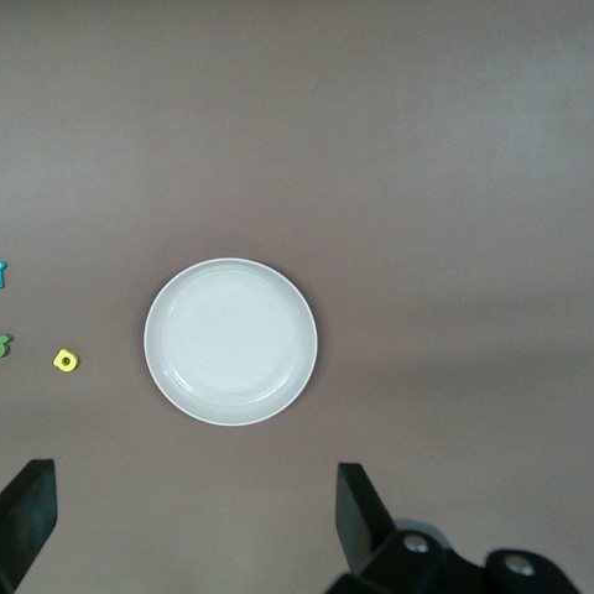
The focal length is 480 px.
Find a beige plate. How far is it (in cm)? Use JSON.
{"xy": [229, 343], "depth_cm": 56.9}
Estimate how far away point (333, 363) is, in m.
0.57
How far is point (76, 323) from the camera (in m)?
0.58
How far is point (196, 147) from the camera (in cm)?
53.7
